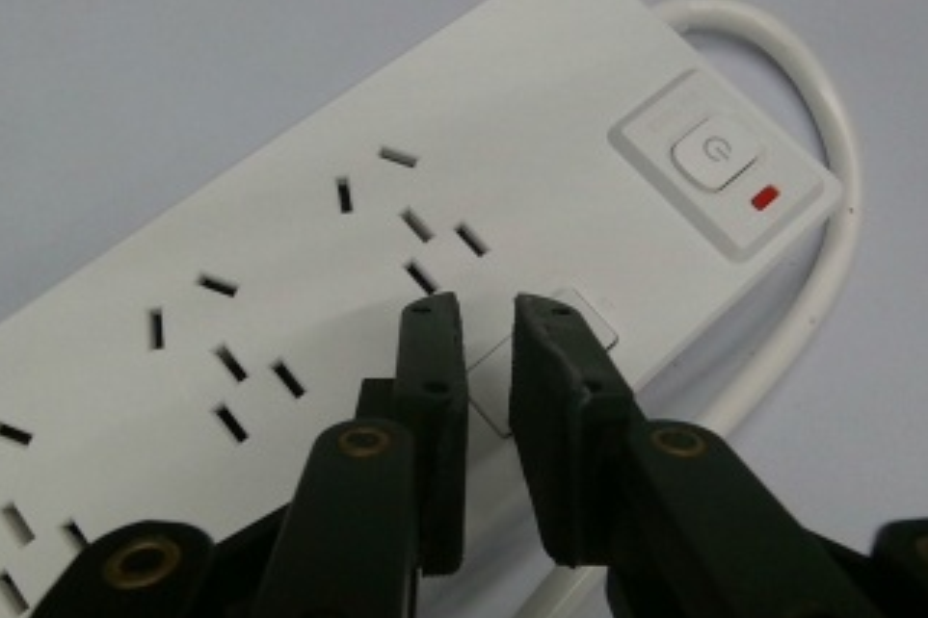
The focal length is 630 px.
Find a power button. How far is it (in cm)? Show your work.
Location: (715, 148)
Edge pixels: (696, 127), (736, 176)
Apparent size = √((736 - 696)² + (176 - 127)²) = 63 px
Physical size ≈ 1.3 cm
Depth = focal length · physical size / apparent size = 630 · 1.3 / 63 = 13.0 cm
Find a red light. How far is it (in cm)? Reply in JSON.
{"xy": [767, 194], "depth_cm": 12.5}
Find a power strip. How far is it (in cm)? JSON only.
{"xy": [547, 163], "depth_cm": 12.8}
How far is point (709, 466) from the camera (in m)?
0.069
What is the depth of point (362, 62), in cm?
16.3
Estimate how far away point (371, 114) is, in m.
0.130
